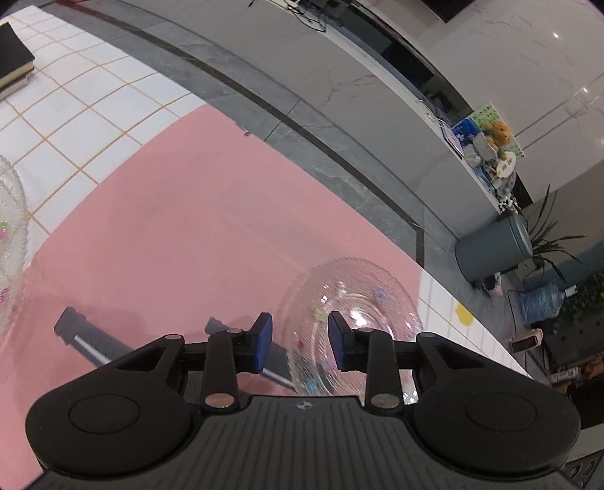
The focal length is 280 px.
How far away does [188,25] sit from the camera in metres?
0.856

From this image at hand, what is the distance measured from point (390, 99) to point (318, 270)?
103.0 cm

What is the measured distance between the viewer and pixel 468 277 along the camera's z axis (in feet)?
4.173

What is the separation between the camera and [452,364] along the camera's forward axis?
79mm

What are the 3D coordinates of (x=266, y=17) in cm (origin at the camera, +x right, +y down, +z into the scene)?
(-14.1, -90.7, 80.8)

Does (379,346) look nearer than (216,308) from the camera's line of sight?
Yes

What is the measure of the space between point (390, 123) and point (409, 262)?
0.964m

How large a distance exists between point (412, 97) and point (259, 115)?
2.286 feet

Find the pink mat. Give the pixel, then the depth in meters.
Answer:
(189, 211), 0.176 meters

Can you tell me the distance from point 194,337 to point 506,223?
140.0 centimetres

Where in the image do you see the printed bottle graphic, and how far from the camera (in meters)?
(83, 339), 0.109 meters

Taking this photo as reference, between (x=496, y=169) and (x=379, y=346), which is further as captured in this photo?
(x=496, y=169)

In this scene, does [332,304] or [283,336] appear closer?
[283,336]

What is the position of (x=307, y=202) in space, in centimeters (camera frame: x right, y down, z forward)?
(0.4, -4.2, 24.1)

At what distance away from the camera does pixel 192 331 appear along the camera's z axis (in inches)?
5.79

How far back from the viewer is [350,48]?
36.07 inches

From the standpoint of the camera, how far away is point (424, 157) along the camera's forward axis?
1114 millimetres

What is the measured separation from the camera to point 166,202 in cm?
16.8

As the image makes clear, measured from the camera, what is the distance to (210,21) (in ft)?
2.754

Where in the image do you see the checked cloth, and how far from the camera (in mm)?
(76, 124), 143 mm
